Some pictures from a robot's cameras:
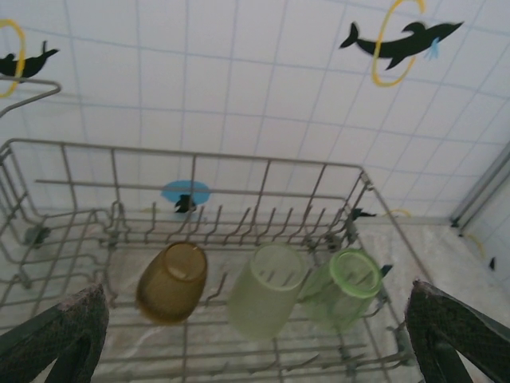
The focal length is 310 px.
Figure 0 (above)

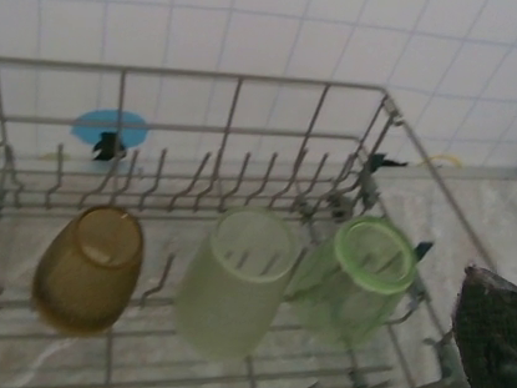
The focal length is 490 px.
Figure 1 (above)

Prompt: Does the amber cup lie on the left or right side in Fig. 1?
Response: left

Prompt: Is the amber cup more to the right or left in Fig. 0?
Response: left

